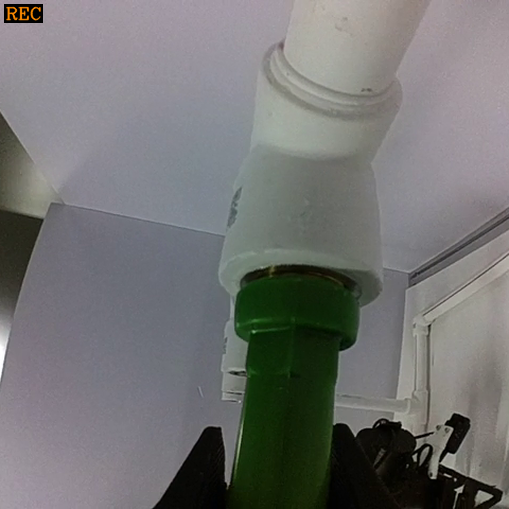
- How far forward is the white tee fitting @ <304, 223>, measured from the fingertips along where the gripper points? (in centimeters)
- 0.8 cm
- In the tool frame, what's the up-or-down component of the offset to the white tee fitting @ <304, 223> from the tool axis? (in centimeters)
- 6.1 cm up
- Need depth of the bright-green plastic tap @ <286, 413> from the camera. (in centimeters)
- 6.7 cm
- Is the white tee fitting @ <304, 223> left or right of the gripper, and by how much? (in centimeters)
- 0.3 cm right
